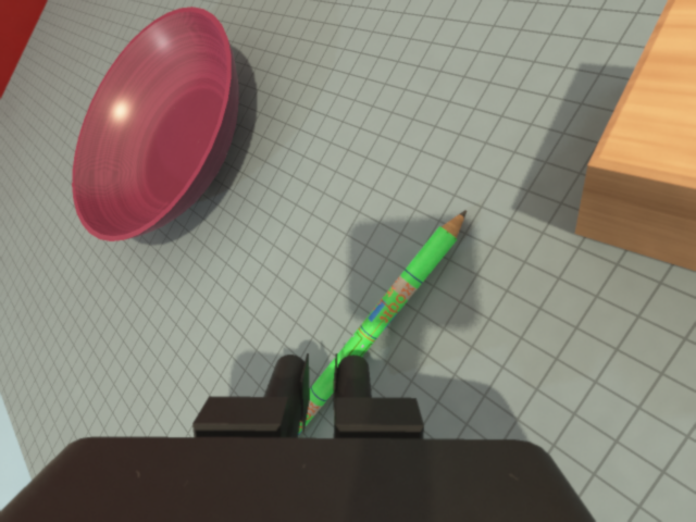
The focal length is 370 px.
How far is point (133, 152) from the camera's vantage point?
0.254 meters

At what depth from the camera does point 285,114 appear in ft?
0.662

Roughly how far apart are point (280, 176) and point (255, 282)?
0.188 feet

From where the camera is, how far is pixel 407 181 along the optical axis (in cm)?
15.7

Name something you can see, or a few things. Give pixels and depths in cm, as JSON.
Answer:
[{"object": "pen", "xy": [387, 308], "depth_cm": 14.1}, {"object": "bowl", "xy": [157, 126], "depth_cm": 25.5}]

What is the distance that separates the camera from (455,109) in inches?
6.03

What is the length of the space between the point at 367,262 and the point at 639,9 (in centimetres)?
13.2

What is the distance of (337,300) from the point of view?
16.2cm

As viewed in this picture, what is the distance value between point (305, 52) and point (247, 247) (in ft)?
0.372

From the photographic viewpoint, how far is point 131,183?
247 mm

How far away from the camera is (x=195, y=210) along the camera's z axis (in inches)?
8.77

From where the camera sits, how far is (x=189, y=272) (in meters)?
0.213

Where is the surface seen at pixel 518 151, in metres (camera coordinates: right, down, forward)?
(0.064, -0.041, 0.137)

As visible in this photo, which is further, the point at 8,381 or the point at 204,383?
the point at 8,381

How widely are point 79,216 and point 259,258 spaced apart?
124 millimetres

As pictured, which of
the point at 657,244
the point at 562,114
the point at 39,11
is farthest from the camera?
the point at 39,11

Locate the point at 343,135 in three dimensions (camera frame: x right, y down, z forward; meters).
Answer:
(-0.002, -0.062, 0.179)

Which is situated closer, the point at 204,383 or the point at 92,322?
the point at 204,383
